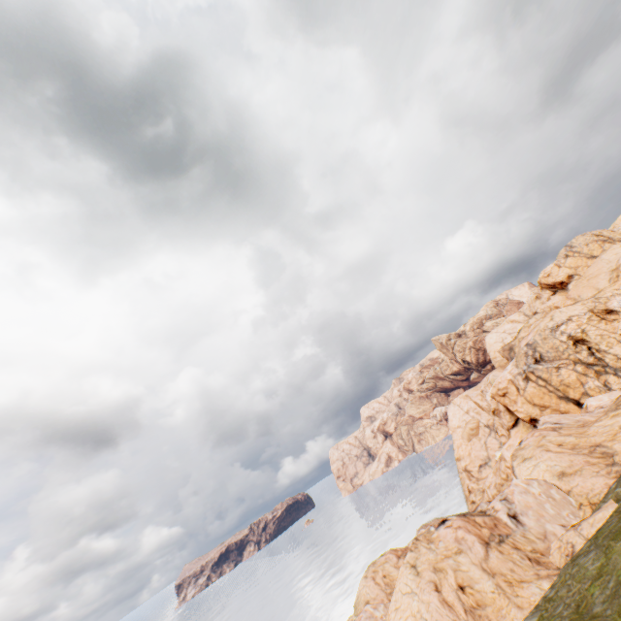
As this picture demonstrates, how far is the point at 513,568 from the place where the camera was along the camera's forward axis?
66.2 feet

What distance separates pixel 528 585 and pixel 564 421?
2379cm

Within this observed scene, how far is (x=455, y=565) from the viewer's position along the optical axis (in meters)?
20.9

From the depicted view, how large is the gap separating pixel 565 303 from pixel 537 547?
54.1 metres

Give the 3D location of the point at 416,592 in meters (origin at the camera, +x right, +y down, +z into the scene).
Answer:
(7.02, 18.62, 20.52)

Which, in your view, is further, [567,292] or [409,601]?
[567,292]

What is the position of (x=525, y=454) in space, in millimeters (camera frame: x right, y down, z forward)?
(21988, 14741, 31766)

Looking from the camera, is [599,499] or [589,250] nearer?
[599,499]

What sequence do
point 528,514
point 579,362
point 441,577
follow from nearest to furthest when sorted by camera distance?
1. point 441,577
2. point 528,514
3. point 579,362

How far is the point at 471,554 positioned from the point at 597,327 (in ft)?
141

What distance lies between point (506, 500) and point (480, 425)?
2164 inches

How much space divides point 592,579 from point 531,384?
42374 mm

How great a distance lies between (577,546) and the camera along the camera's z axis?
781 inches

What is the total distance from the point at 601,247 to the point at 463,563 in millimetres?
69818

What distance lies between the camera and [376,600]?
128 feet

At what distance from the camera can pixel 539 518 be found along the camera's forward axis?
2339cm

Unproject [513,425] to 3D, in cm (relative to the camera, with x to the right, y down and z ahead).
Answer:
(3748, 2120, 5725)

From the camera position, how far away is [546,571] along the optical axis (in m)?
19.4

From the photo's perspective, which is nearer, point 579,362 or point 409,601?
point 409,601

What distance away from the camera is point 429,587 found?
20109 millimetres

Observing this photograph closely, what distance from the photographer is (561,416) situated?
3812 centimetres

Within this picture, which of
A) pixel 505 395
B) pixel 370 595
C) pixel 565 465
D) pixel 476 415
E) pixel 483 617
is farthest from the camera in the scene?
pixel 476 415

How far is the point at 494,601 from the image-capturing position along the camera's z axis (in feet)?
61.6
